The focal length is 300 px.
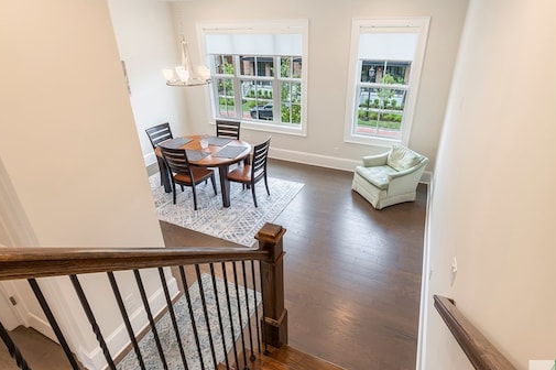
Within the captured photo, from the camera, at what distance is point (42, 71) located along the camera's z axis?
162 cm

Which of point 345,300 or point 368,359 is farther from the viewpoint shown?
point 345,300

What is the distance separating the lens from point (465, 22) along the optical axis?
11.8ft

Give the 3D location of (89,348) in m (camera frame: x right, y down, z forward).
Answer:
(-1.33, 1.16, 2.23)

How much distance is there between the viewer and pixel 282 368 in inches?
73.9

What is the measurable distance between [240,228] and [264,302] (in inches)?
83.3

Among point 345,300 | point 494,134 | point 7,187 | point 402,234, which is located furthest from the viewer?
point 402,234

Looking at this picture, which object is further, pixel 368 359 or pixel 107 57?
pixel 368 359

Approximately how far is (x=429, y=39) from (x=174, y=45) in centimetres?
463

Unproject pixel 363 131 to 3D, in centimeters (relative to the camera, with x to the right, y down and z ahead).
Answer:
(153, -95, 519)

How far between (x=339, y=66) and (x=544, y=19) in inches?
159

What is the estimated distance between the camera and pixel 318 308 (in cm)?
283

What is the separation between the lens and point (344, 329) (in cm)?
263

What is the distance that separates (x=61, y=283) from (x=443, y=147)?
13.3 ft

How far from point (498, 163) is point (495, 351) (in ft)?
2.31

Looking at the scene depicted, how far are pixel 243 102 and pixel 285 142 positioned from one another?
4.01 ft

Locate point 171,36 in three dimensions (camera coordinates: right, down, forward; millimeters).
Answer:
(-2066, -2891, 5779)

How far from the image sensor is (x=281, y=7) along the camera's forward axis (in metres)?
4.73

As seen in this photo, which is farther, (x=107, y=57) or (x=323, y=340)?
(x=323, y=340)

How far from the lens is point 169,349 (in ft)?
8.10

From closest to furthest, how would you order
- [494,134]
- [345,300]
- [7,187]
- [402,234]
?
1. [494,134]
2. [7,187]
3. [345,300]
4. [402,234]

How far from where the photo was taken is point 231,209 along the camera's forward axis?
4358 mm

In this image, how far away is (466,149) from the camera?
6.44ft
